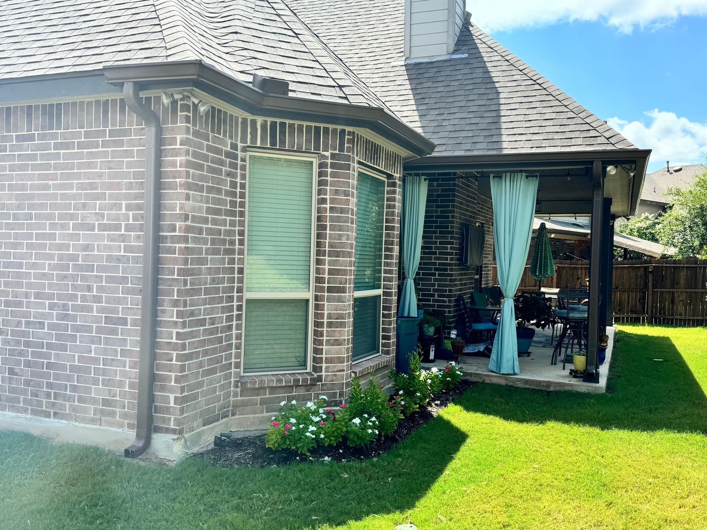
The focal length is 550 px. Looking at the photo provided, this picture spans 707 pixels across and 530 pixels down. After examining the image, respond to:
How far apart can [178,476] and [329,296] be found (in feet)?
6.93

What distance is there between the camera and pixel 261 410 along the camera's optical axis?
521 centimetres

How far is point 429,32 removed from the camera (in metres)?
10.4

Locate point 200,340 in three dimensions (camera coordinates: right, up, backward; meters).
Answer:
(-1.29, -0.64, -4.62)

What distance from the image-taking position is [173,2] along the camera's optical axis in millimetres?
5625

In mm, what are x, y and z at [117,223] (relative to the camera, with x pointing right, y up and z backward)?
(-2017, 354, -4676)

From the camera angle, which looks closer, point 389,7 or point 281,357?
point 281,357

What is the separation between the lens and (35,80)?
4680mm

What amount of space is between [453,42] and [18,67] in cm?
760

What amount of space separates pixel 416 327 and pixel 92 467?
4.38m

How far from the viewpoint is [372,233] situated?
6488 millimetres

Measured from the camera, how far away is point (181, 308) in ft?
14.5

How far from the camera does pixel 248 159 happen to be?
5.17 meters

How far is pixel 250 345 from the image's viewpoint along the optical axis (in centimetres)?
527

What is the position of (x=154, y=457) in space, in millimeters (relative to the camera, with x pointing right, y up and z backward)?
(-1624, -1567, -4453)

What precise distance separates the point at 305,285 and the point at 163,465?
207 centimetres

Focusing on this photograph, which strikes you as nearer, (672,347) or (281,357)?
(281,357)

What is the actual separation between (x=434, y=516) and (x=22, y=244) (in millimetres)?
4323

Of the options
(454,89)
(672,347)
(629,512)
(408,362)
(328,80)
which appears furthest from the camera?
(672,347)

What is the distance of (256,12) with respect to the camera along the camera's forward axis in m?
6.46

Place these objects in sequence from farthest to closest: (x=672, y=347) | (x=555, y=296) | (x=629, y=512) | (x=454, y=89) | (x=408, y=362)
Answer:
(x=555, y=296)
(x=672, y=347)
(x=454, y=89)
(x=408, y=362)
(x=629, y=512)

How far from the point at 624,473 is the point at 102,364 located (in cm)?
459

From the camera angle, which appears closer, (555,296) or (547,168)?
(547,168)
